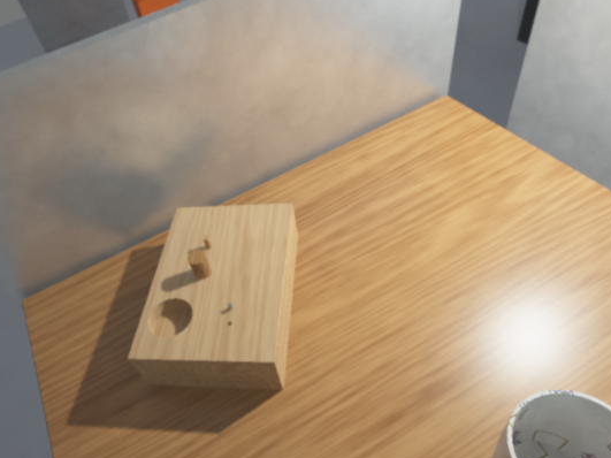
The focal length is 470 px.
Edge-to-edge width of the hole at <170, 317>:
5.0 centimeters
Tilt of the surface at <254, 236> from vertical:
90 degrees
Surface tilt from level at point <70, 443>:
0 degrees
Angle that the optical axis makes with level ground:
46 degrees
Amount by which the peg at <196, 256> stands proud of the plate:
2.8 centimeters
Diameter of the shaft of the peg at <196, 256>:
2.1 centimeters
